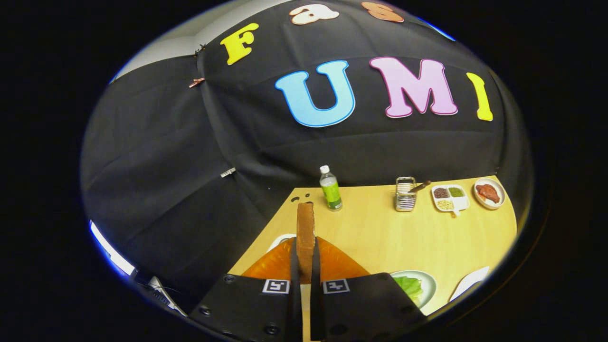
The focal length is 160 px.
Distance from camera to point 192,230 minus distance to the wooden table near 379,232: what is it? (in centimetres) Tell me briefly.
Roughly 13.9 centimeters farther from the camera.
Please verify whether the lens is less than 100 centimeters from point 239,160.
Yes.
What's the depth of point 392,263 in this frame? (in centimetres) Tell me briefly.
Roughly 32.0 centimeters from the viewpoint.
